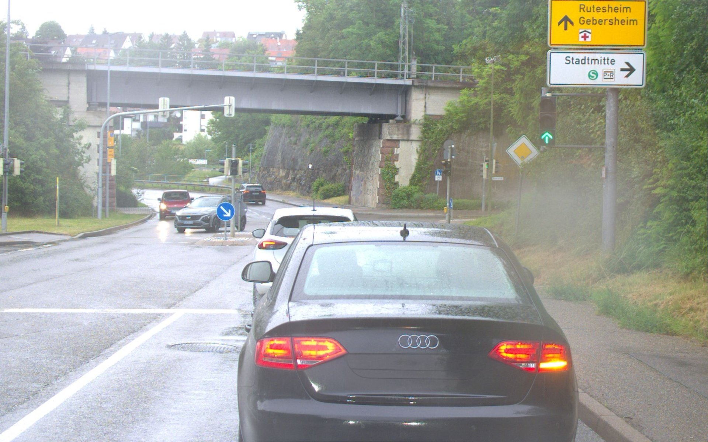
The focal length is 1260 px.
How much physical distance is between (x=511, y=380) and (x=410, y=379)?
469mm

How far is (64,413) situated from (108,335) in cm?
516

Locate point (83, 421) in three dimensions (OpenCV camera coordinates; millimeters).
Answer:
(-1823, 1385, 8583)

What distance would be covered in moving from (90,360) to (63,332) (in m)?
2.83

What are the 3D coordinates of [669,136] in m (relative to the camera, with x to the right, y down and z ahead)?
(5.29, -1.32, 21.04)

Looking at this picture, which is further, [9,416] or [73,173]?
[73,173]

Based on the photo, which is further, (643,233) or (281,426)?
(643,233)

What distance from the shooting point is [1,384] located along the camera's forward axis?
33.9 feet

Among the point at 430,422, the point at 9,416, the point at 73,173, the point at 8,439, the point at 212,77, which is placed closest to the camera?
the point at 430,422

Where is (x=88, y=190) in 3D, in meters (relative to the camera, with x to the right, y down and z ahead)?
(-13.78, -1.36, 66.07)

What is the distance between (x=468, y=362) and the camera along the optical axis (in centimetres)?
580

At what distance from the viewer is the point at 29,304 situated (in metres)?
18.2

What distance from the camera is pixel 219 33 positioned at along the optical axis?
131ft

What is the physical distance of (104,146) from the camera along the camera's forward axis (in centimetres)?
7616

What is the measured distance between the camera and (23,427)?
830 centimetres

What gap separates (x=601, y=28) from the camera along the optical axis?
2052cm

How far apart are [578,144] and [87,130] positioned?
43.6 metres

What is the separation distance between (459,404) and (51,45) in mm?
72118

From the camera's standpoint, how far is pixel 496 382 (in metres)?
5.79

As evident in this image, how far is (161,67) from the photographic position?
7621cm

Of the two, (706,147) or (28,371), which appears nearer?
(28,371)

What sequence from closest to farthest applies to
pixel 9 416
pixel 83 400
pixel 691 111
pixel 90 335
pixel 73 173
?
pixel 9 416
pixel 83 400
pixel 90 335
pixel 691 111
pixel 73 173

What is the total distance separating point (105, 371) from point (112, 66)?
66.4 m
